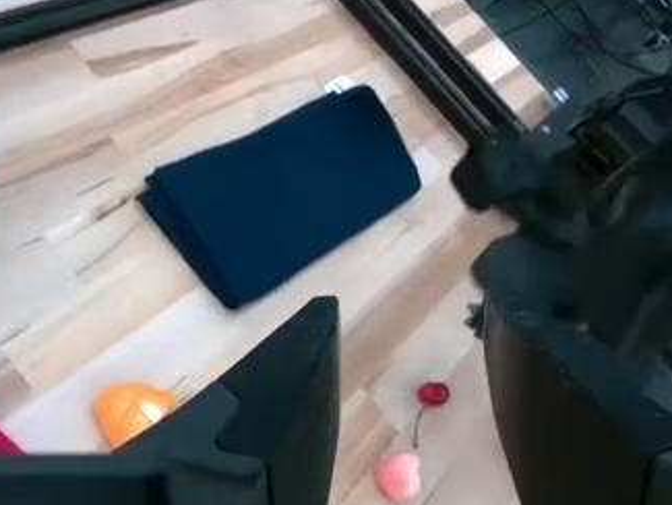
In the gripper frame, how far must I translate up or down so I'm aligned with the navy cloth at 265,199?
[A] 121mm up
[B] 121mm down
[B]
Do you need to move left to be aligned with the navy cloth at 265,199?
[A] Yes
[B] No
[A]
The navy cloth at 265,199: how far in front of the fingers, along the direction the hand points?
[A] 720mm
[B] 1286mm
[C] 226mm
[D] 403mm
[D]
